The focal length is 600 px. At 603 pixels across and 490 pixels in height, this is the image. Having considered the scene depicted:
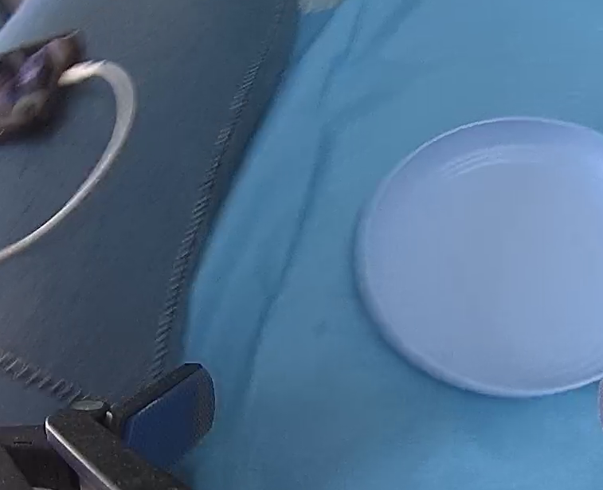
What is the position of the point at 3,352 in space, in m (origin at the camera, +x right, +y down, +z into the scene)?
(-0.145, 0.051, 0.256)

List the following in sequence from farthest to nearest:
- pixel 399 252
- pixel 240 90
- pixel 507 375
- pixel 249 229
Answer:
pixel 240 90 > pixel 249 229 > pixel 399 252 > pixel 507 375

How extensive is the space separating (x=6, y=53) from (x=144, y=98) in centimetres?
10.2

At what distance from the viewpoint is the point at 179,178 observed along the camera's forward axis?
0.380 meters

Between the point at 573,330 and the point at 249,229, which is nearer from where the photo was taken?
the point at 573,330

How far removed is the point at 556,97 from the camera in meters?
0.409

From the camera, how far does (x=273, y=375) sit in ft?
1.147

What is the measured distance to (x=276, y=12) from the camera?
0.508 meters

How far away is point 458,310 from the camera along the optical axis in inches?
13.21

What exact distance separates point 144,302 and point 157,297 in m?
0.014

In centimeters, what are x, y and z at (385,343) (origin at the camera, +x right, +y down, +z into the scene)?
(4.8, 5.7, 34.0)

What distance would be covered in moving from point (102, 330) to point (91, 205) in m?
0.065

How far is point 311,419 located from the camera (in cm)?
33.0

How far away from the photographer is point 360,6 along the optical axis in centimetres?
50.2

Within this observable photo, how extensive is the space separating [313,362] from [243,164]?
0.164 m

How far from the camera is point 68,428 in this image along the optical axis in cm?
9.2

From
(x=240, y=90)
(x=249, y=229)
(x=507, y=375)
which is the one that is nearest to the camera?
(x=507, y=375)

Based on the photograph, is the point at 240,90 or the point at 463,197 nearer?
the point at 463,197

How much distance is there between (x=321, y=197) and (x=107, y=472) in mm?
345

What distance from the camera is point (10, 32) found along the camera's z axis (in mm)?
381

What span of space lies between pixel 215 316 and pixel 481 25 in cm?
31.9

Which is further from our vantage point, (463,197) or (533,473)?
(463,197)

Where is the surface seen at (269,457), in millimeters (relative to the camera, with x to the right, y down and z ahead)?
(-21, 121, 326)
